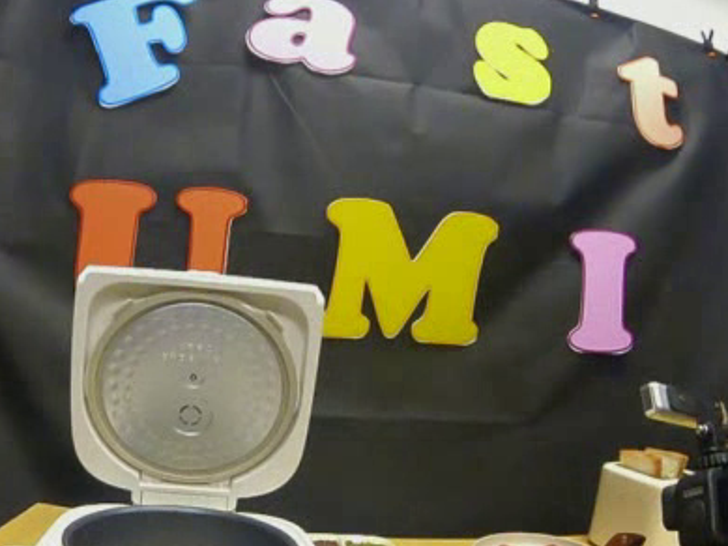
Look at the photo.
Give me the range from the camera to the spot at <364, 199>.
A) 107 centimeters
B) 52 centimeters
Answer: A
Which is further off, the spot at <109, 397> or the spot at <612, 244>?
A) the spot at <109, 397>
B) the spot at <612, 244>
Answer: B
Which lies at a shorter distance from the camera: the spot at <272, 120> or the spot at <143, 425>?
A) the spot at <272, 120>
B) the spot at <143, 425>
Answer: B
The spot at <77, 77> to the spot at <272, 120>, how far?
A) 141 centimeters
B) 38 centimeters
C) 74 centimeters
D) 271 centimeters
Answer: B
